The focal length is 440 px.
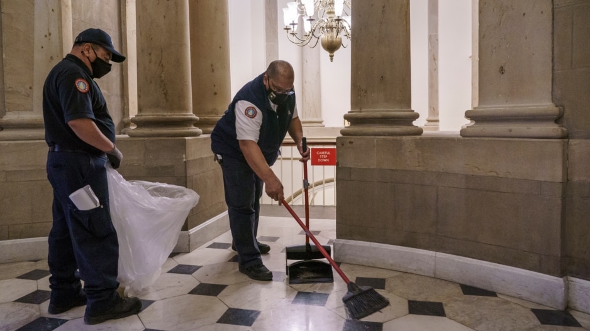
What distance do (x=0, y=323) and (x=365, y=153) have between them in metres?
2.87

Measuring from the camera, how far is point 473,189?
328 centimetres

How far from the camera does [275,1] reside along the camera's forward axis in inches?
457

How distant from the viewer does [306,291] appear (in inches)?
126

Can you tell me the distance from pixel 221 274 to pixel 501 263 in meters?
2.14

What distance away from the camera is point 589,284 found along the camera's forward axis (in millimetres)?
2820

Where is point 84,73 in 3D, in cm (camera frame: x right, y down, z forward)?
(-125, -54, 258)

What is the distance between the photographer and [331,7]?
24.4 feet

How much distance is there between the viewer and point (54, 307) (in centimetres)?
286

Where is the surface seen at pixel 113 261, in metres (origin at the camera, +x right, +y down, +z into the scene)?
(-1.13, 0.60, 2.71)

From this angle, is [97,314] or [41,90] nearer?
[97,314]

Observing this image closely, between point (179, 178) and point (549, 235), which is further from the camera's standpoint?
point (179, 178)

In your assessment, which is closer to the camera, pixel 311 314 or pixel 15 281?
pixel 311 314

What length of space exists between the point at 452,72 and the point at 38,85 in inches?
359

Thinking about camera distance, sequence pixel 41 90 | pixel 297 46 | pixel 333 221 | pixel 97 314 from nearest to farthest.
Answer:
pixel 97 314
pixel 41 90
pixel 333 221
pixel 297 46

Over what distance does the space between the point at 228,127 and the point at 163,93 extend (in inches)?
46.3

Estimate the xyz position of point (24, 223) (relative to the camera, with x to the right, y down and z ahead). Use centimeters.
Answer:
(-247, 53, 398)

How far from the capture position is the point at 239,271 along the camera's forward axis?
365 centimetres

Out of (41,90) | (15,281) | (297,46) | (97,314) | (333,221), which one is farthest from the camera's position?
(297,46)

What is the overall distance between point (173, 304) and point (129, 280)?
339mm

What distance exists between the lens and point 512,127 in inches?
122

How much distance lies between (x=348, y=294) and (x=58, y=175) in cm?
190

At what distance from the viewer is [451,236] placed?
3.42m
